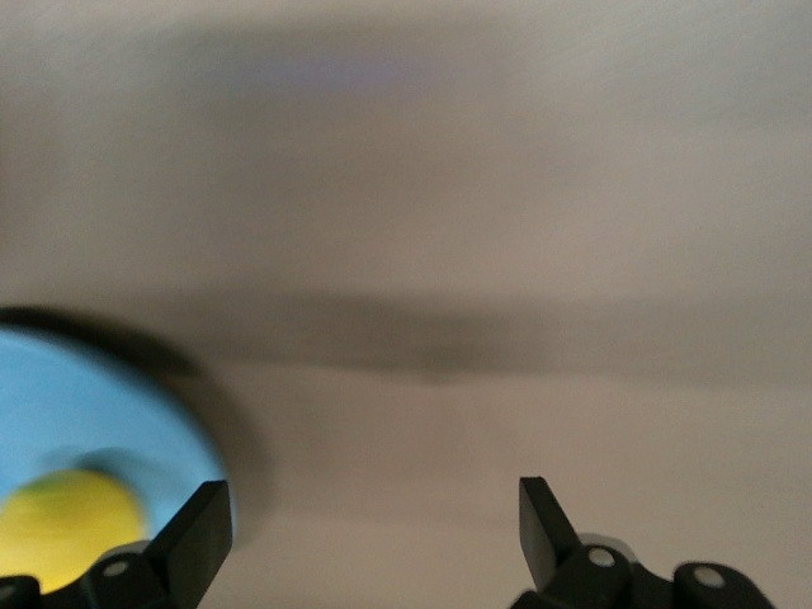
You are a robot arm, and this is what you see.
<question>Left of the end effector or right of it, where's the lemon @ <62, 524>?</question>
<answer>left</answer>
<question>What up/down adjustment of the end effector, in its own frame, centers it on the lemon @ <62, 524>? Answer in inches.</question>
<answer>down: 2.5</answer>
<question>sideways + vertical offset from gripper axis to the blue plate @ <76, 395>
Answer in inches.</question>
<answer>left: 6.6; up: 0.0</answer>
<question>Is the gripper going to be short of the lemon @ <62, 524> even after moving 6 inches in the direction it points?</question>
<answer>No.</answer>
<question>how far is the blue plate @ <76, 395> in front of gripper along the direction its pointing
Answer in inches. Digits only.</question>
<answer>3.9</answer>
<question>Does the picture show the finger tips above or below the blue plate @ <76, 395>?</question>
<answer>Below.</answer>
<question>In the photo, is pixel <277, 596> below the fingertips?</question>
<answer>Yes.</answer>
